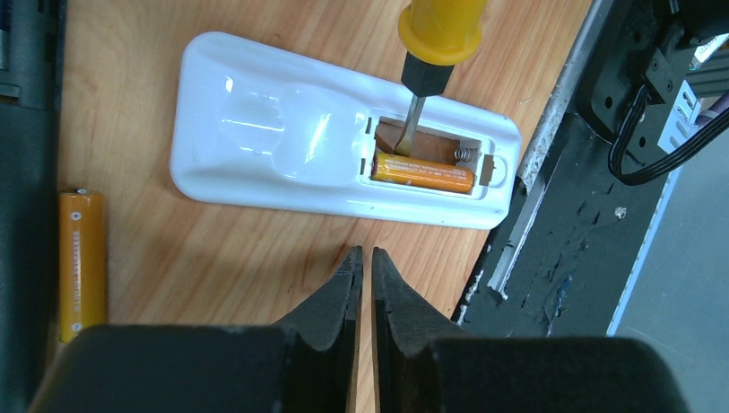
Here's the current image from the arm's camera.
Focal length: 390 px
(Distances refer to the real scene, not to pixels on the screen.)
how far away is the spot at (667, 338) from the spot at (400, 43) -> About 28.5 centimetres apart.
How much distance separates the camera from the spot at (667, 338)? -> Its depth is about 27.2 centimetres.
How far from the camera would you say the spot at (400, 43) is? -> 15.2 centimetres or so.
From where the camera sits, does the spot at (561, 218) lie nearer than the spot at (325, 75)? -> no
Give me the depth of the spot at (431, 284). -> I'd say 17.4 centimetres.
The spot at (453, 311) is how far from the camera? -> 18.2 centimetres.
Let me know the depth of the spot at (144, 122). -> 11.6 centimetres.
